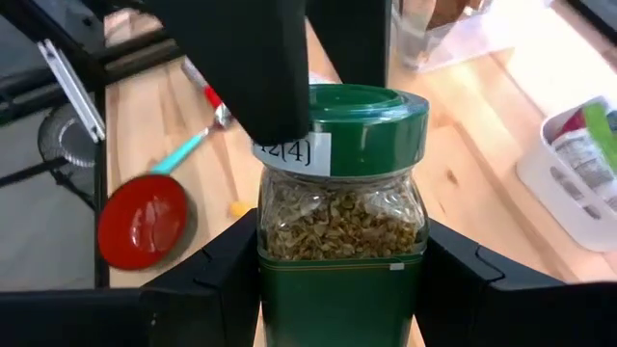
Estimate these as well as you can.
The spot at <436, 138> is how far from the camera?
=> Around 40.1 cm
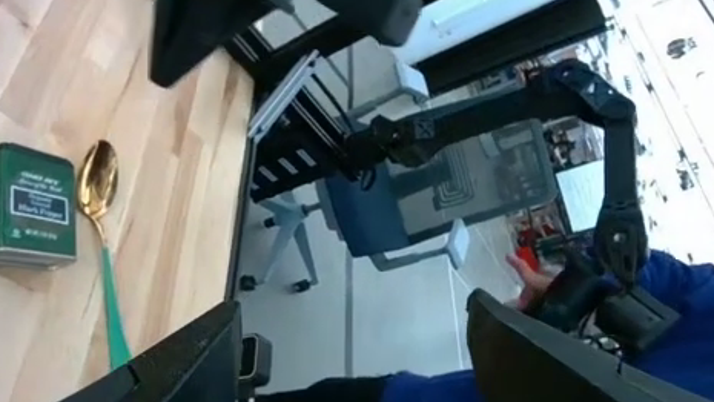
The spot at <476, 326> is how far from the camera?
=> Around 10.4 cm
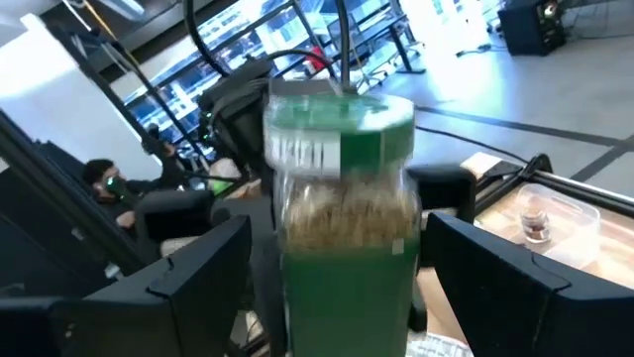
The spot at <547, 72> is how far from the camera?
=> Around 269.4 cm
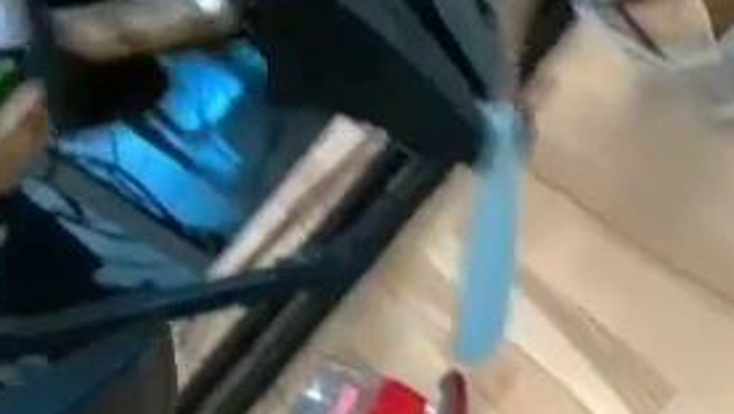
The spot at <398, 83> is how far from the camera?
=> Around 22.3 cm
